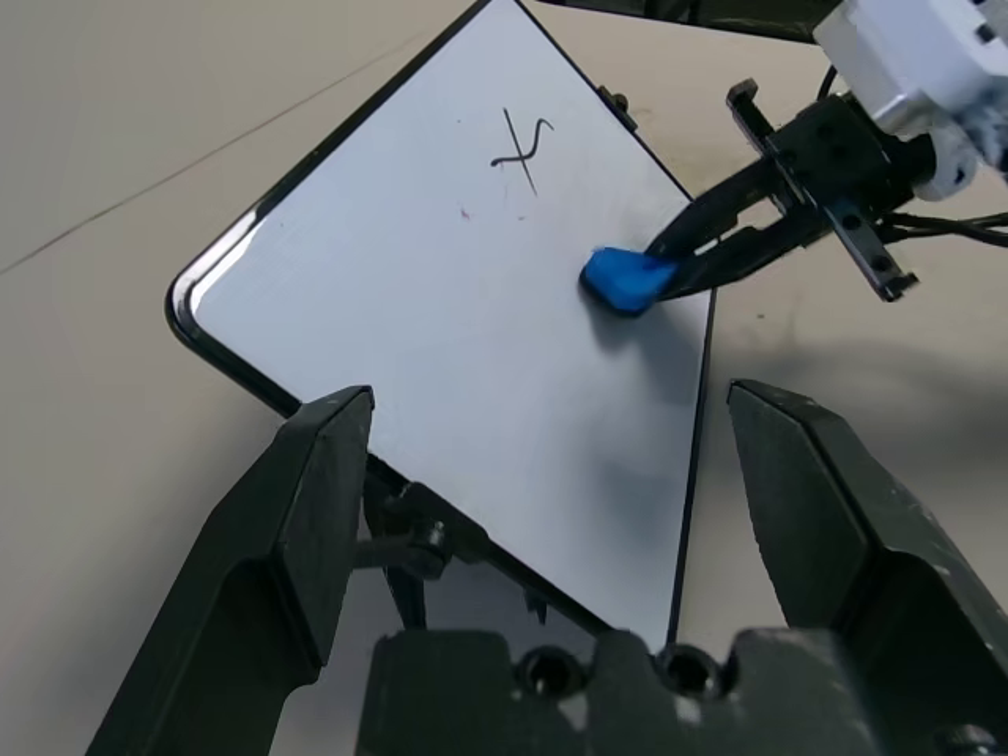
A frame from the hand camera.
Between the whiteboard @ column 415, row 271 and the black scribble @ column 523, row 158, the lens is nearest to the whiteboard.
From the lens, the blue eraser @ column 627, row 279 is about 10.7 inches away.
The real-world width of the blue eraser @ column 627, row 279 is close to 1.4 inches.
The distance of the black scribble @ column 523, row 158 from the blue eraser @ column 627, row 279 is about 2.9 inches.
